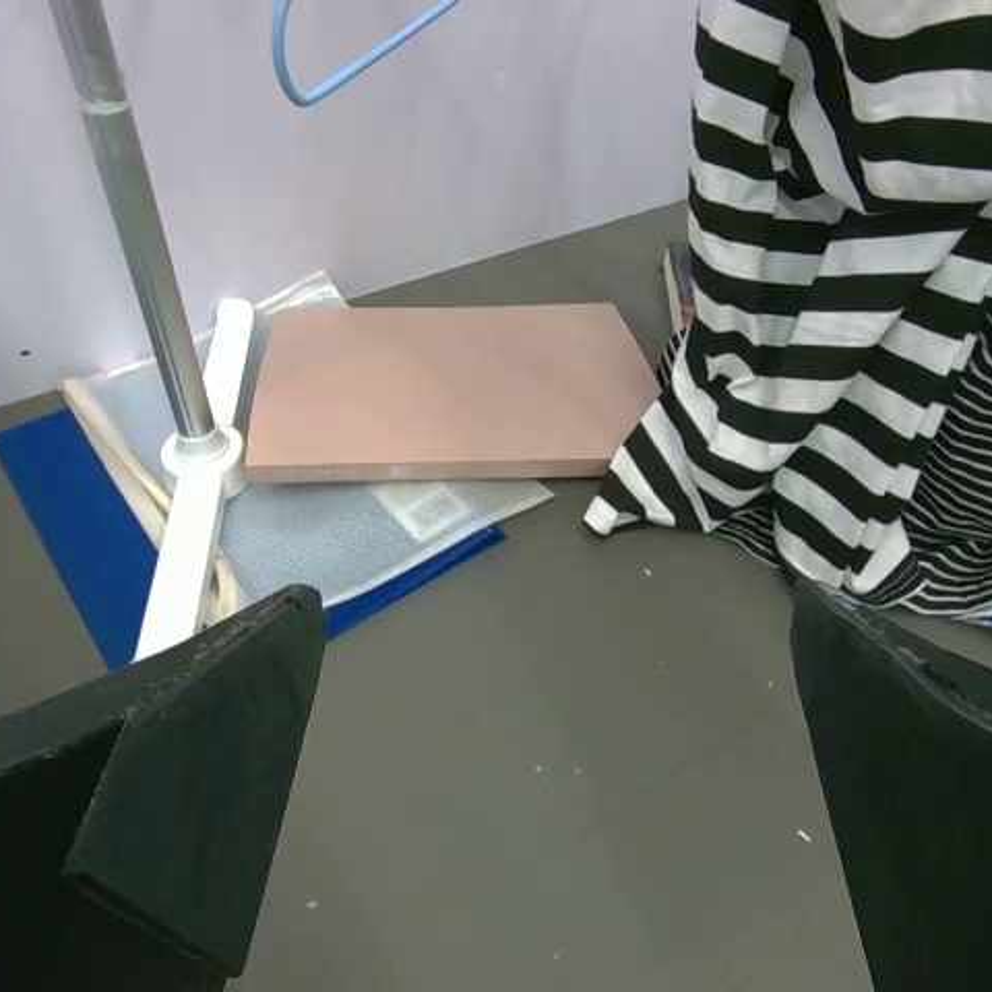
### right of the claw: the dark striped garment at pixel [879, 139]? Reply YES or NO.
YES

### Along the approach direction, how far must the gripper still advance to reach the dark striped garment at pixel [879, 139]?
Still 26.7 centimeters.

